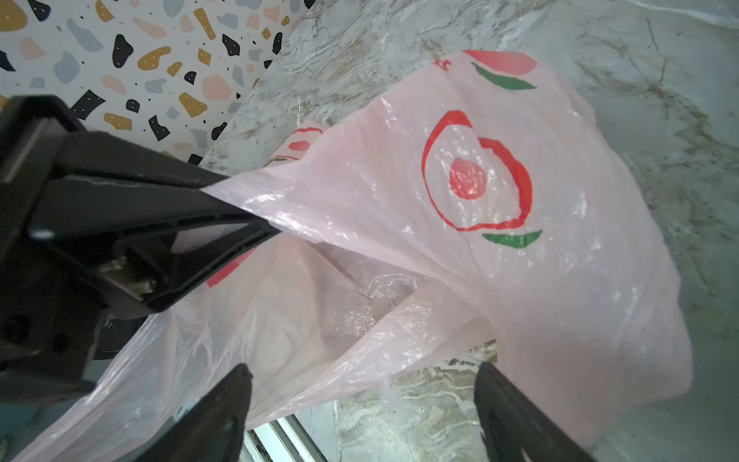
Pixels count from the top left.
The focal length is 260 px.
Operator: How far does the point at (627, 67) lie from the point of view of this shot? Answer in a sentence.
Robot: The image puts the point at (627, 67) at a depth of 11.5 inches.
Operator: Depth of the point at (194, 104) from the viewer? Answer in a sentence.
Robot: The distance between the lens and the point at (194, 104) is 22.6 inches.
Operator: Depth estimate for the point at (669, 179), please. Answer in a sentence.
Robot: The depth of the point at (669, 179) is 9.6 inches.
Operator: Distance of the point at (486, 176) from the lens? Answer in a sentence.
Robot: Seen from the camera, the point at (486, 176) lies at a depth of 4.6 inches.
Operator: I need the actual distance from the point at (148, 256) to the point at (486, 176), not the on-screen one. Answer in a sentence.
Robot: The 3D distance between the point at (148, 256) and the point at (486, 176) comes to 5.9 inches.
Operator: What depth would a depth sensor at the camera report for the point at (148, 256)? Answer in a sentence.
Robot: The point at (148, 256) sits 4.2 inches from the camera.
